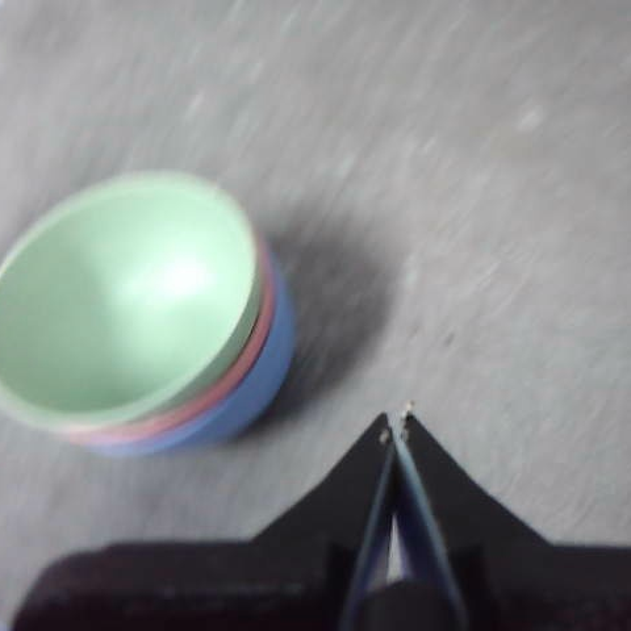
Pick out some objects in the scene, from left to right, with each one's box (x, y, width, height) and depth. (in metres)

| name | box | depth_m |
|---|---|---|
| pink bowl | [59, 243, 217, 201] | 0.282 |
| blue bowl | [88, 259, 206, 198] | 0.325 |

